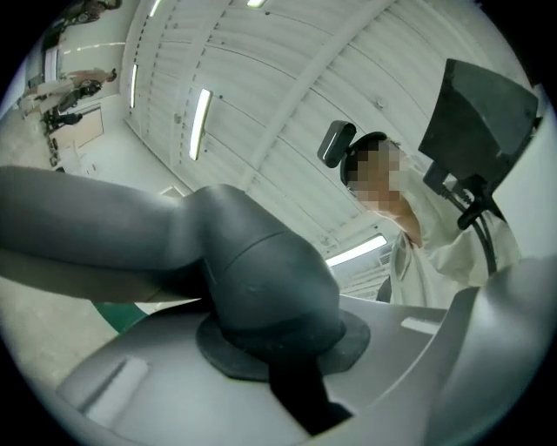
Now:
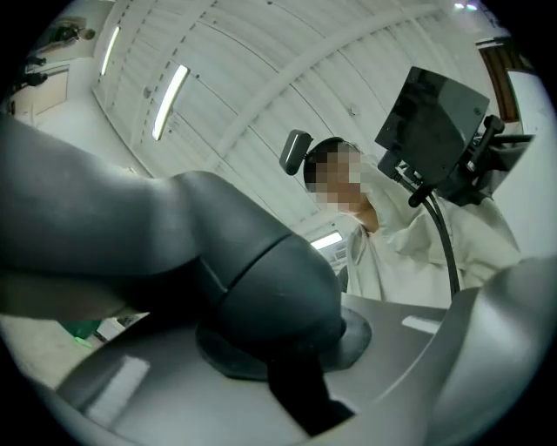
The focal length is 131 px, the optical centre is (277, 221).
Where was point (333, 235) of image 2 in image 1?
[377, 239]
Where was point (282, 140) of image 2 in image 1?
[313, 144]
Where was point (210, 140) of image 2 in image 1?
[243, 155]
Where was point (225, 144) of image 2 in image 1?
[258, 156]
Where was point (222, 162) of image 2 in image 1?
[257, 174]
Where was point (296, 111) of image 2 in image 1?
[322, 114]
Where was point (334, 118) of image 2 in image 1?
[362, 114]
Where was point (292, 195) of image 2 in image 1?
[330, 199]
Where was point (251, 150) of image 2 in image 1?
[283, 159]
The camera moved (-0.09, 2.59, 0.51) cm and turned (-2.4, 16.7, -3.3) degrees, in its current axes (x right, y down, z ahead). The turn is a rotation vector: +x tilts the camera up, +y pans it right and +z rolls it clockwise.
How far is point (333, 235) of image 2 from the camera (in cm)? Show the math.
In image 1: (377, 239)
Lens distortion: too large to triangulate
Depth by eye: about 177.4 cm
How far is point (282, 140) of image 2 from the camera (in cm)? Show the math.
In image 1: (313, 144)
Lens distortion: too large to triangulate
Depth by eye: about 148.5 cm
